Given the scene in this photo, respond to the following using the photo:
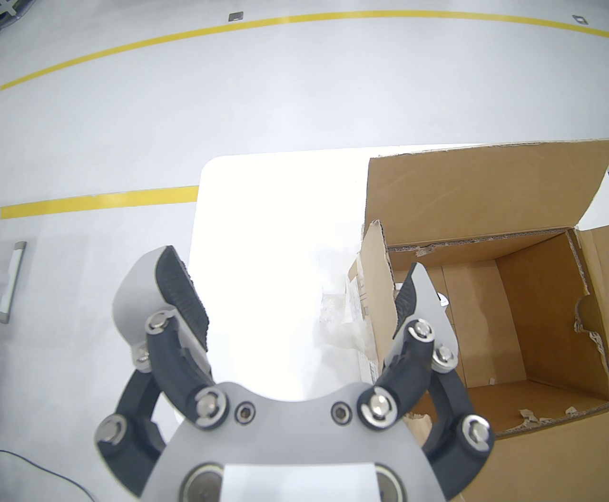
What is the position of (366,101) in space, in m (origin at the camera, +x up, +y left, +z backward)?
(0.896, -0.416, -1.312)

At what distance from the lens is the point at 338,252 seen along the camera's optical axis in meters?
0.468

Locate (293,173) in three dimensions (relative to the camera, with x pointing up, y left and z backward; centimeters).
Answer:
(18.5, 0.5, -52.5)

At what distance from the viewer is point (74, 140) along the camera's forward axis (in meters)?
1.434

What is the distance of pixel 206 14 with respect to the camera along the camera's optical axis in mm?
1674

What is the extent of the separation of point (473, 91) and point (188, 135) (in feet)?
5.774

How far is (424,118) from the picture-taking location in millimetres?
1252

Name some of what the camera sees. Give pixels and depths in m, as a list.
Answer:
- box (476, 214): 0.266 m

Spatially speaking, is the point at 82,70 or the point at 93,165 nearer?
the point at 93,165

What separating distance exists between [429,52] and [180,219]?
190.3 cm

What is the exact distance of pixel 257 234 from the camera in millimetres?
491

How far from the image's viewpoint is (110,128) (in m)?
1.430

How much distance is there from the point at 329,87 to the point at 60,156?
1837 millimetres

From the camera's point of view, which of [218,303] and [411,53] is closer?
[218,303]

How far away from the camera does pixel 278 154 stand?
54.2 centimetres

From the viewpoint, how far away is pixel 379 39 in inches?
57.06

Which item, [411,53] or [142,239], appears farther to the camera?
[411,53]

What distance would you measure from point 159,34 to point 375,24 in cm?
166.7
